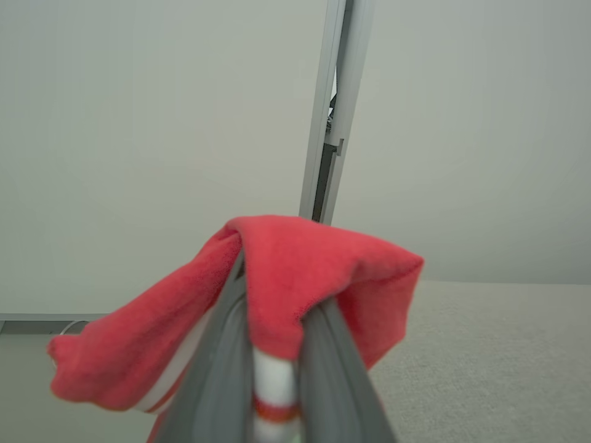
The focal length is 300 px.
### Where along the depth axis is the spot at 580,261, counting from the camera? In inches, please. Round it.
34 in

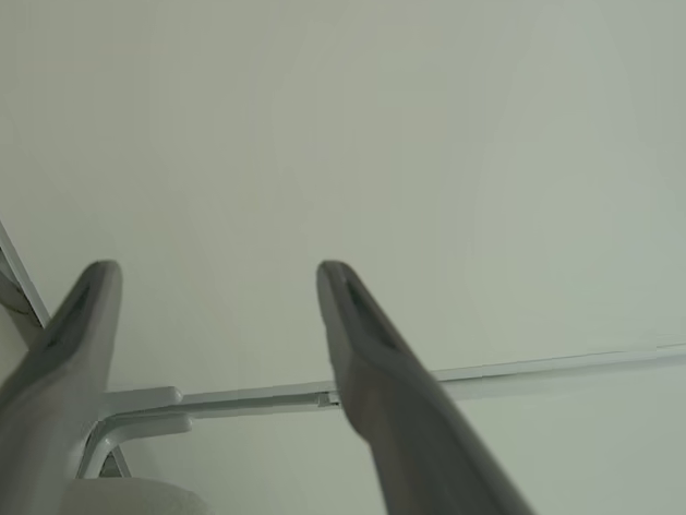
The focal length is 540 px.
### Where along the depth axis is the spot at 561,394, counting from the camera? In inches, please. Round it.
38 in

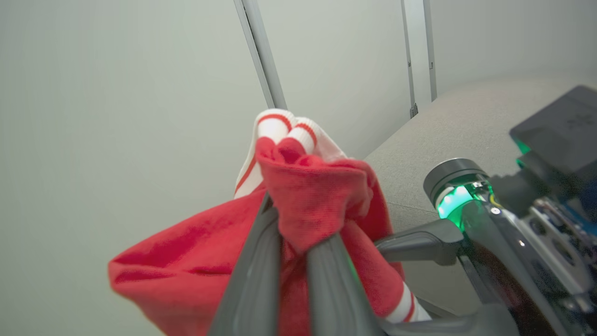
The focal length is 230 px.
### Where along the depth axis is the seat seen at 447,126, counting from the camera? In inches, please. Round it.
26 in

